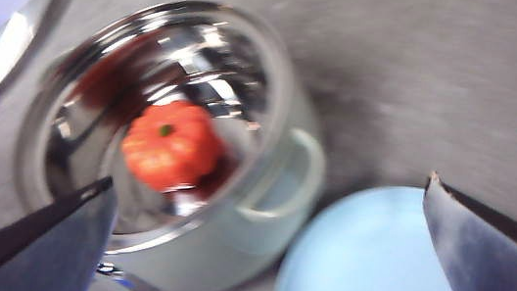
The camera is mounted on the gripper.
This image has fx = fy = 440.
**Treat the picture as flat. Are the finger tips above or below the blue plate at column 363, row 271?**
above

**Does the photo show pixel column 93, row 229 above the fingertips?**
no

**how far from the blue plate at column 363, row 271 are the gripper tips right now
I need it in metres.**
0.262 m

